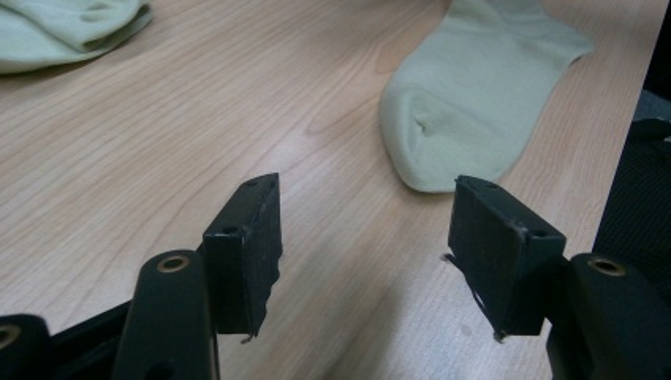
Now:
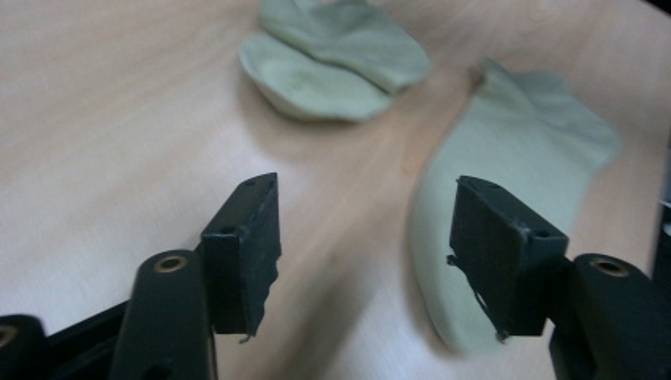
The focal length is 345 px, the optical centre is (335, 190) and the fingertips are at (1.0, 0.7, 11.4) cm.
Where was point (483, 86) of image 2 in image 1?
[454, 5]
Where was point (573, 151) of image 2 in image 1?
[545, 53]
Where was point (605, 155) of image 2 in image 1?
[577, 54]
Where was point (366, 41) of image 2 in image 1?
out of view
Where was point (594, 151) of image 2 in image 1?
[566, 51]
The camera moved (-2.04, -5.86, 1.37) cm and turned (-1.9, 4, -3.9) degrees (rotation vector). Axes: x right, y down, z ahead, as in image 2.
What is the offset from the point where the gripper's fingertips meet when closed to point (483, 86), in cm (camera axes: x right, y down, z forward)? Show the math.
Match in image 1: (454, 5)
Lens distortion: small
Corrected for the turn = (454, 5) rotated by (1.9, -4, 3.9) degrees = (442, 2)
Disparity in y = 2 - 86 = -84 px
Pixels from centre = 2 - 190 = -188 px
Depth = (focal length × move down - pixels from centre × move ahead) / disparity = (345 × (-5.86) - (-188) × 1.37) / (-84) = (-2021.7 - (-257.56)) / (-84) = -1764.14 / (-84) = 21.0 cm
Right of the camera = (x - centre x) × depth / focal length = (483 - 335) × 21.0 / 345 = 9.0 cm
Down from the camera = (y - centre y) × depth / focal length = (86 - 190) × 21.0 / 345 = -6.3 cm
From the fingertips = (right, down, depth) - fingertips = (9.0, -6.3, 21.0) - (1.0, 0.7, 11.4) = (8.0, -7.0, 9.6) cm
Between the fingers? no
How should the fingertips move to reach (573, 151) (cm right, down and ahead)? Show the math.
Match in image 1: (545, 53)
Lens distortion: small
Corrected for the turn = (545, 53) rotated by (1.9, -4, 3.9) degrees = (525, 59)
Disparity in y = 59 - 151 = -92 px
Pixels from centre = 59 - 190 = -131 px
Depth = (focal length × move down - pixels from centre × move ahead) / disparity = (345 × (-5.86) - (-131) × 1.37) / (-92) = (-2021.7 - (-179.47)) / (-92) = -1842.23 / (-92) = 20.0 cm
Right of the camera ≈ 14.0 cm
Down from the camera ≈ -2.3 cm
From the fingertips = (right, down, depth) - fingertips = (14.0, -2.3, 20.0) - (1.0, 0.7, 11.4) = (13.0, -3.0, 8.6) cm
Between the fingers? no
